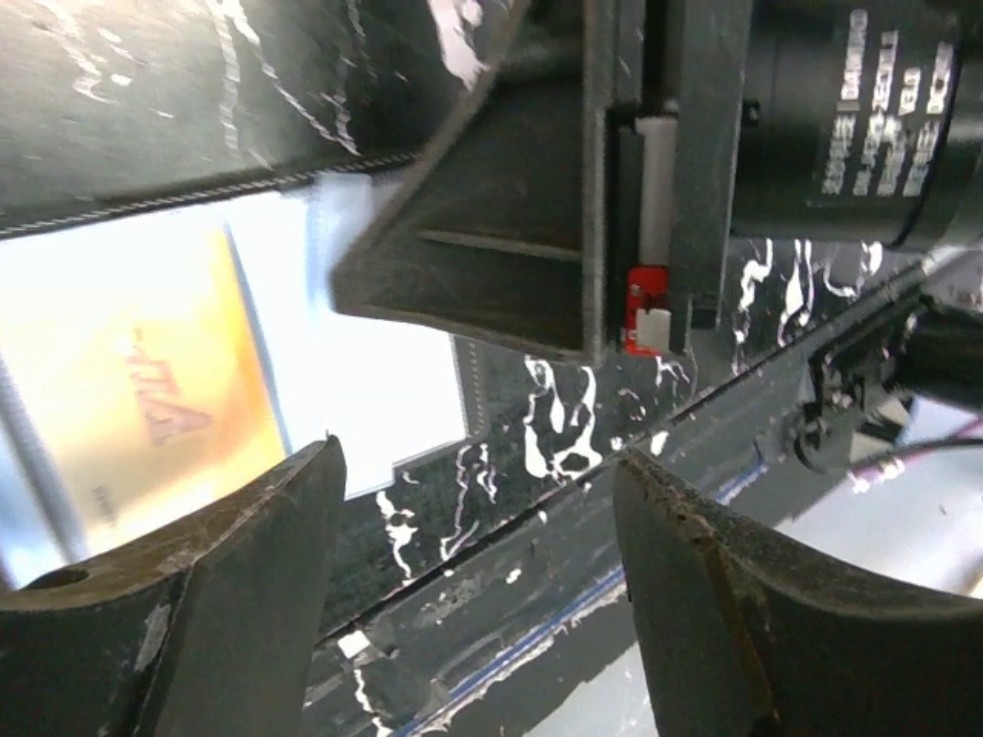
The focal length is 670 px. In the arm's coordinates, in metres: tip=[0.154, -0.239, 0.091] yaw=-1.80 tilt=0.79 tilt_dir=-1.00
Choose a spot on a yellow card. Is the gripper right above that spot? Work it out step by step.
Yellow card: pixel (123, 361)
Going straight down, the gripper lands at: (340, 366)
Offset right in the picture ≈ -0.058 m
Offset up in the picture ≈ 0.012 m
Picture right, in the arm's axes = (cos(yaw), sin(yaw)) = (cos(-1.80), sin(-1.80)) = (-0.227, -0.974)
Picture up, in the arm's axes = (-sin(yaw), cos(yaw)) = (0.974, -0.227)
Move = offset right * picture right + offset up * picture up = -0.058 * (-0.227, -0.974) + 0.012 * (0.974, -0.227) = (0.025, 0.054) m
Target = tip + move = (0.154, -0.239) + (0.025, 0.054) = (0.179, -0.185) m
Distance to move = sqrt(0.025^2 + 0.054^2) = 0.060 m
Lined up (within 0.02 m)? 0.060 >= 0.02, so no
